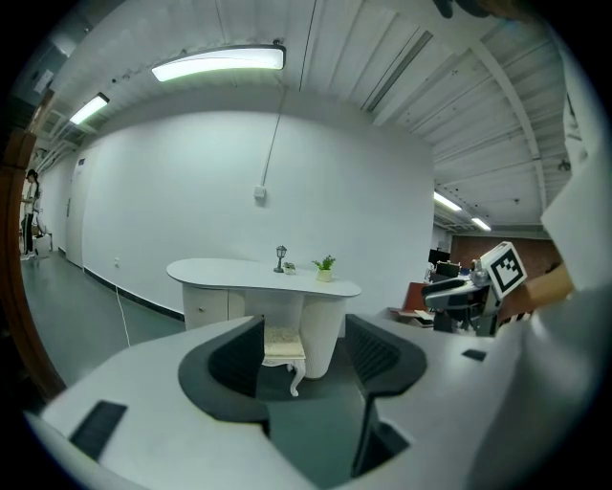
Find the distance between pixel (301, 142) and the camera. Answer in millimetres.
Looking through the camera, pixel (301, 142) is about 1224 millimetres away.
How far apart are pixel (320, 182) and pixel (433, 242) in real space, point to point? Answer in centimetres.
Pixel (320, 182) and pixel (433, 242) sit about 553.0 centimetres from each other.
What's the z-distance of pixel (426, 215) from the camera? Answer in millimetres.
The distance between the lens and pixel (426, 215) is 1472 millimetres.
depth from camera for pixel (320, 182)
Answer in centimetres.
Along the camera's viewing axis, pixel (320, 182) is 127.3 centimetres out.
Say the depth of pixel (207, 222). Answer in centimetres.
In this image, the depth of pixel (207, 222) is roughly 116.5 centimetres.
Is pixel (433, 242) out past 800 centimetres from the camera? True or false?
false
